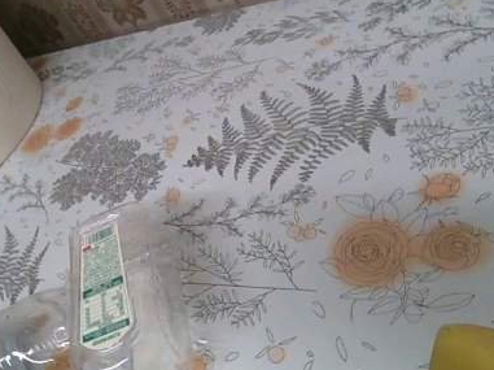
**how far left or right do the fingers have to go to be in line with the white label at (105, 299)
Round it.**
Around 4 centimeters to the left.

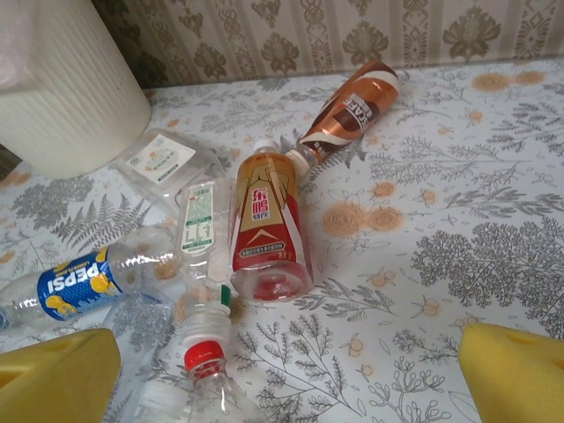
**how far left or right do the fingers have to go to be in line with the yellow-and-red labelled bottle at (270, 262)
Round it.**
Around 1 centimeter to the left.

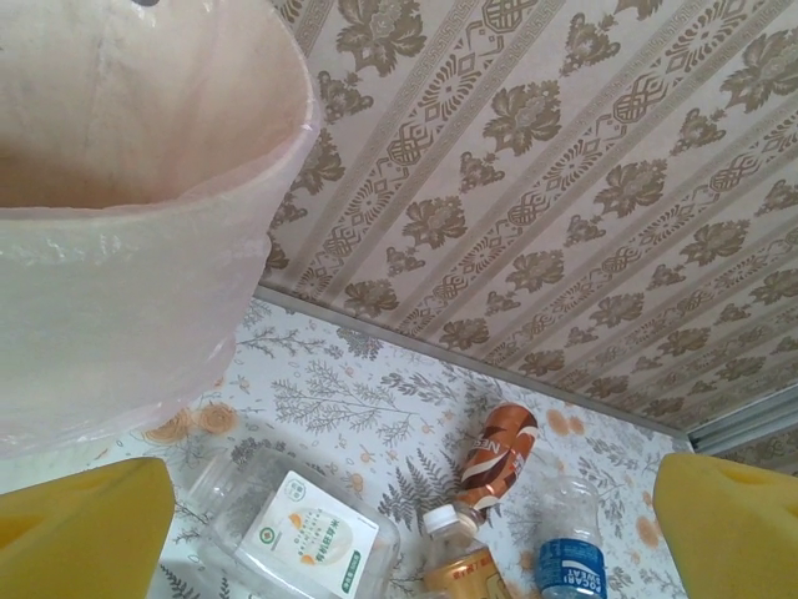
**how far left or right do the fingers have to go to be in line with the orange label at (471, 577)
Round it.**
Around 5 centimeters to the right.

